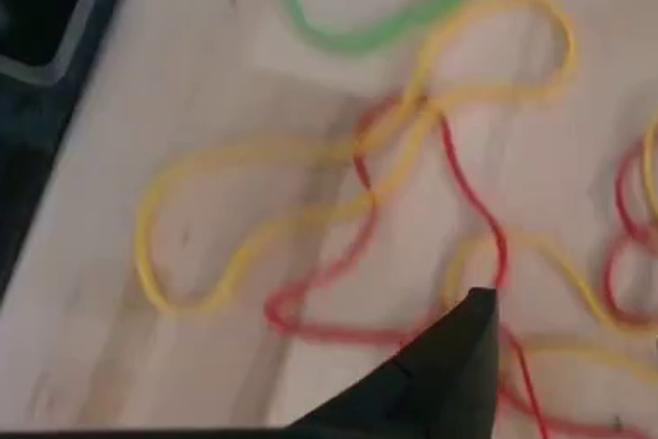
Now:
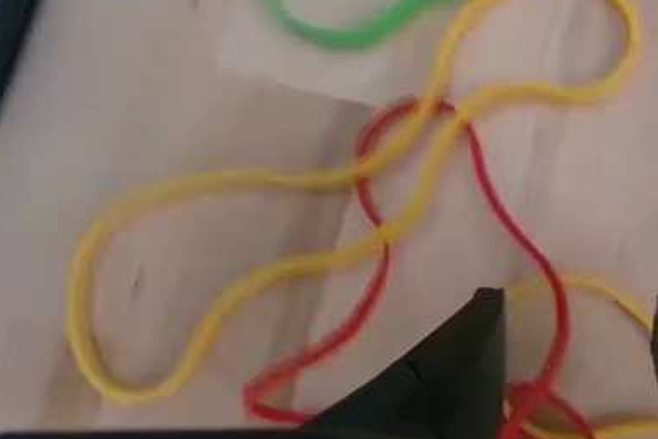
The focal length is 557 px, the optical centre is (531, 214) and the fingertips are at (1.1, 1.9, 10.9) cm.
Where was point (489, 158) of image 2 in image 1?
[457, 141]
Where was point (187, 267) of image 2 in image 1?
[224, 215]
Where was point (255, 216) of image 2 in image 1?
[276, 179]
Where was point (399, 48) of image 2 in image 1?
[392, 54]
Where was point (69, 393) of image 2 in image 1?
[137, 301]
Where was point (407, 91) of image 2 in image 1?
[396, 88]
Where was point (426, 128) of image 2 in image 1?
[409, 117]
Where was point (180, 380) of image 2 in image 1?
[217, 298]
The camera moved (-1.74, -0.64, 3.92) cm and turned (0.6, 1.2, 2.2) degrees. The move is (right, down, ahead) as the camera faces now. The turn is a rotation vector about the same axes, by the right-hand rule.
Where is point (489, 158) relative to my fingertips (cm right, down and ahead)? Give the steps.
Match in image 1: (457, 141)
Lens distortion: small
Corrected for the turn = (457, 141) rotated by (-0.6, -1.2, -2.2) degrees = (443, 150)
Disparity in x = 443 − 489 = -46 px
Pixels from centre = 443 − 531 = -88 px
Depth = (focal length × move right − pixels from centre × move ahead) ÷ disparity = (557 × (-1.74) − (-88) × 3.92) ÷ (-46) = (-969.18 − (-344.96)) ÷ (-46) = -624.22 ÷ (-46) = 13.6 cm
Right of the camera = (x − centre x) × depth ÷ focal length = (489 − 531) × 13.6 ÷ 557 = -1.0 cm
Down from the camera = (y − centre y) × depth ÷ focal length = (158 − 214) × 13.6 ÷ 557 = -1.4 cm
From the fingertips = (right, down, depth) − fingertips = (-1.0, -1.4, 13.6) − (1.1, 1.9, 10.9) = (-2.1, -3.3, 2.7) cm
Between the fingers? no
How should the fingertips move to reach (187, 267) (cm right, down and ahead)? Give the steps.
Match in image 1: (224, 215)
Lens distortion: small
Corrected for the turn = (224, 215) rotated by (-0.6, -1.2, -2.2) degrees = (209, 233)
Disparity in y = 233 − 267 = -34 px
Pixels from centre = 233 − 214 = 19 px
Depth = (focal length × move down − pixels from centre × move ahead) ÷ disparity = (557 × (-0.64) − 19 × 3.92) ÷ (-34) = (-356.48 − 74.48) ÷ (-34) = -430.96 ÷ (-34) = 12.7 cm
Right of the camera = (x − centre x) × depth ÷ focal length = (187 − 531) × 12.7 ÷ 557 = -7.8 cm
Down from the camera = (y − centre y) × depth ÷ focal length = (267 − 214) × 12.7 ÷ 557 = 1.2 cm
From the fingertips = (right, down, depth) − fingertips = (-7.8, 1.2, 12.7) − (1.1, 1.9, 10.9) = (-8.9, -0.7, 1.8) cm
Between the fingers? no
